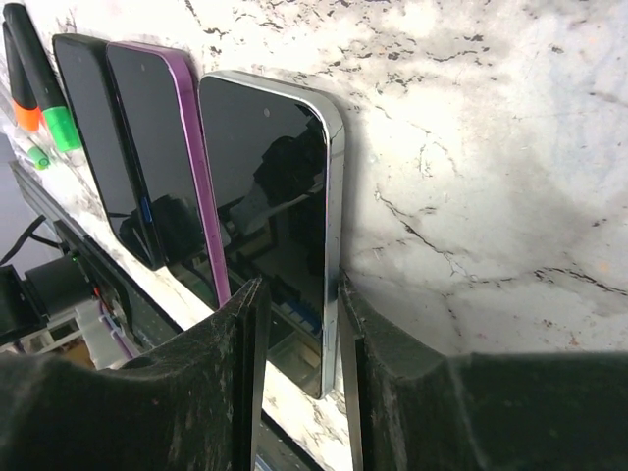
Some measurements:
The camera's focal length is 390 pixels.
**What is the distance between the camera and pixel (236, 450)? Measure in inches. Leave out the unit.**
3.6

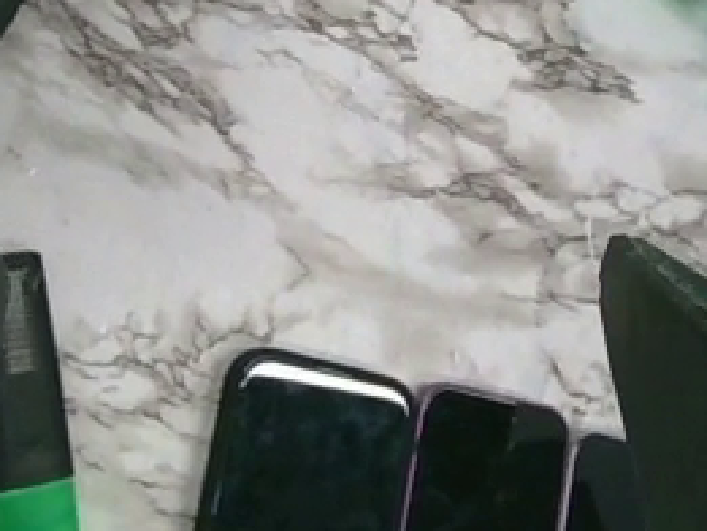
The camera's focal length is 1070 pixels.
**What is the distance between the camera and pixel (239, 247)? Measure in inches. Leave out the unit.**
15.5

